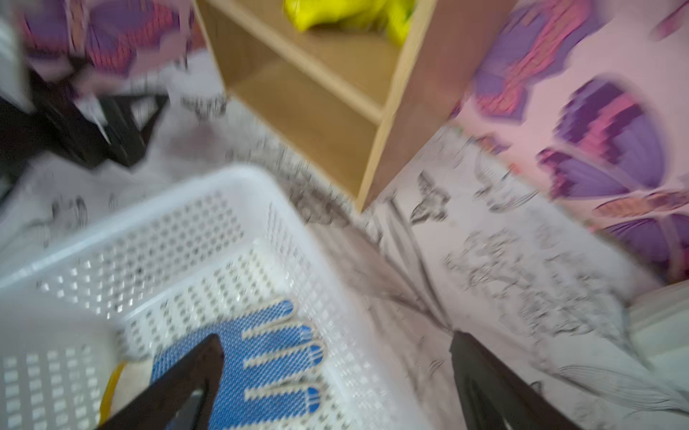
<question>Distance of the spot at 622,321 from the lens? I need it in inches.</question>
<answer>12.9 inches</answer>
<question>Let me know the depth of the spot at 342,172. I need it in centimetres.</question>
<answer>36.9 centimetres</answer>
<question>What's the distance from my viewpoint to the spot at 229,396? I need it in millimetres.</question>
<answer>244 millimetres</answer>
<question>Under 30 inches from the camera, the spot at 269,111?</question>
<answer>yes</answer>
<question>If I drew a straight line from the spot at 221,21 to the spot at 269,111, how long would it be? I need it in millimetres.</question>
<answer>126 millimetres</answer>
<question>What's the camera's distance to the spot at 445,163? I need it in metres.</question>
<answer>0.420 metres</answer>
